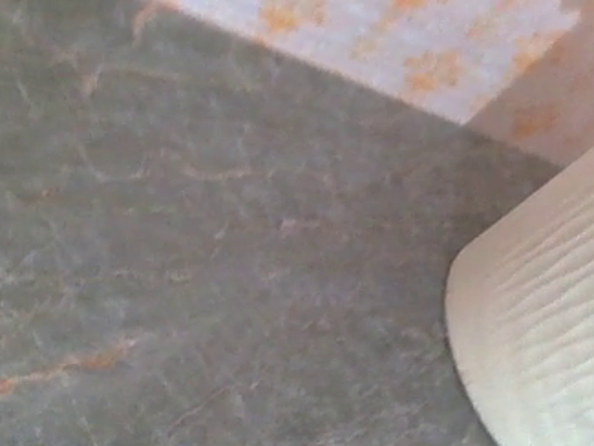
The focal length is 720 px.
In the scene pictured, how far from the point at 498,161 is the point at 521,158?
4.7cm

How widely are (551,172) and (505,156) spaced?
76 millimetres

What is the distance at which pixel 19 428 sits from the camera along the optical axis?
0.30 m

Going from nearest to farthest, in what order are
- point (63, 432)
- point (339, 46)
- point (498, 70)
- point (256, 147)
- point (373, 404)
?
1. point (63, 432)
2. point (373, 404)
3. point (256, 147)
4. point (339, 46)
5. point (498, 70)

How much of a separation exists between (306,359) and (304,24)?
0.834 feet

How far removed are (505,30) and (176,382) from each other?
390mm

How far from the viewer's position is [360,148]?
21.53 inches

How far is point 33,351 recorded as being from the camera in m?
0.32

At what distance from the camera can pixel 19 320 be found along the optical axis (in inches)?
12.74

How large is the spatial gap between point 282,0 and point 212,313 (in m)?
0.24

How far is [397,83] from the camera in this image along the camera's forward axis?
0.60 metres

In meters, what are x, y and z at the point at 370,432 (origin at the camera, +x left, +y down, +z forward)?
(-0.042, 0.121, 0.407)

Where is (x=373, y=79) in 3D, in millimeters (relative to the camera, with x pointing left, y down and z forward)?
(-64, -117, 595)

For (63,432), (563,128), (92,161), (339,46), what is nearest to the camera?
(63,432)

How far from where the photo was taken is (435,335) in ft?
1.59

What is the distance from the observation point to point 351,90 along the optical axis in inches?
22.82

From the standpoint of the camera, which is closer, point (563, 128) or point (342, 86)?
point (342, 86)

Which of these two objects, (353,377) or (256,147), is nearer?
(353,377)

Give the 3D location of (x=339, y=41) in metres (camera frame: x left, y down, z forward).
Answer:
(-0.033, -0.137, 0.554)

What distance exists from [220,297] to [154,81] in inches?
5.67

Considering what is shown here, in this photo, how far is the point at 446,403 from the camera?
459 mm

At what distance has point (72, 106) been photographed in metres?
0.40
